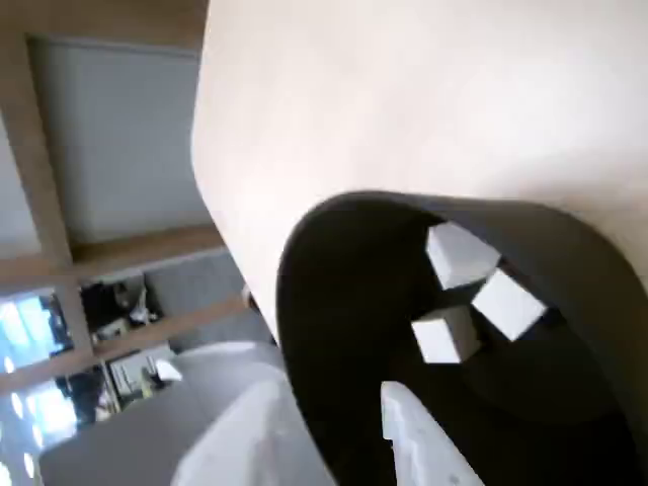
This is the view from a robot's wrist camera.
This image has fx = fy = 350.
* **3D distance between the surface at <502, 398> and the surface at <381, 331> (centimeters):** 8
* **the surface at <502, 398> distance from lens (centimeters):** 22
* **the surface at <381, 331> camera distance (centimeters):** 25
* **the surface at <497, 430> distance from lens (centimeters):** 21
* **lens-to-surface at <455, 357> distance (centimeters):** 21
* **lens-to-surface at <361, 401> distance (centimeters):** 24
